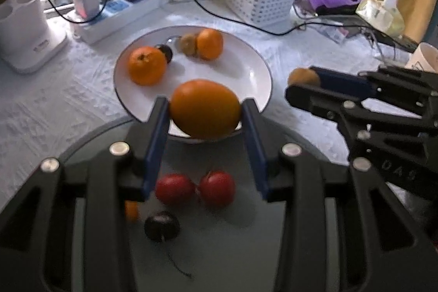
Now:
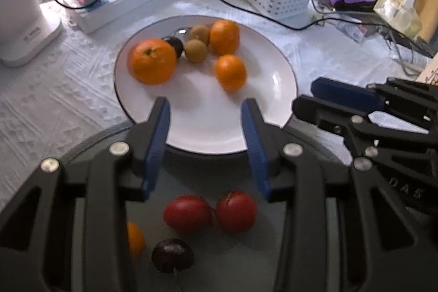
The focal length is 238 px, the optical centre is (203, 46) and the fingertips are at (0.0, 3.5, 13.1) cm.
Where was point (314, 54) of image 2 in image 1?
[294, 55]
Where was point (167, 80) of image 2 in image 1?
[159, 81]
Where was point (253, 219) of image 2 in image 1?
[232, 194]
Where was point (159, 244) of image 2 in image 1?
[150, 216]
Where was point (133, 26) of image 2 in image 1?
[130, 37]
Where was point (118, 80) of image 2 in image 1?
[117, 83]
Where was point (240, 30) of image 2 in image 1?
[223, 37]
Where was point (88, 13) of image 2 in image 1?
[91, 27]
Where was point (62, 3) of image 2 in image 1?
[67, 18]
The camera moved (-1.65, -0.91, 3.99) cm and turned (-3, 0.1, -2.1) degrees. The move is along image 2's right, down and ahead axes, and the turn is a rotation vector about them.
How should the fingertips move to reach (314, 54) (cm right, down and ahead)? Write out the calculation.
Same point in image 1: (294, 55)
Lens distortion: too large to triangulate
Depth ≈ 30.8 cm
Right of the camera ≈ 15.6 cm
Down from the camera ≈ 1.1 cm
Offset = (right, down, depth) − fingertips = (15.6, 1.1, 30.8) − (0.0, 3.5, 13.1) = (15.6, -2.4, 17.7) cm
Would the fingertips close on that exact spot? no
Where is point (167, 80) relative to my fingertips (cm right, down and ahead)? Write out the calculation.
Same point in image 1: (159, 81)
Lens distortion: small
Corrected for the turn = (159, 81) rotated by (3, -0.1, 2.1) degrees = (158, 67)
Shift in y = 67 − 80 = -13 px
Pixels from centre = 67 − 46 = 21 px
Depth = (focal length × move down − pixels from centre × move ahead) / shift = (238 × (-0.91) − 21 × 3.99) / (-13) = (-216.58 − 83.79) / (-13) = -300.37 / (-13) = 23.1 cm
Right of the camera = (x − centre x) × depth / focal length = (167 − 203) × 23.1 / 238 = -3.5 cm
Down from the camera = (y − centre y) × depth / focal length = (80 − 46) × 23.1 / 238 = 3.3 cm
Offset = (right, down, depth) − fingertips = (-3.5, 3.3, 23.1) − (0.0, 3.5, 13.1) = (-3.5, -0.2, 10.0) cm
Would the fingertips close on that exact spot? no
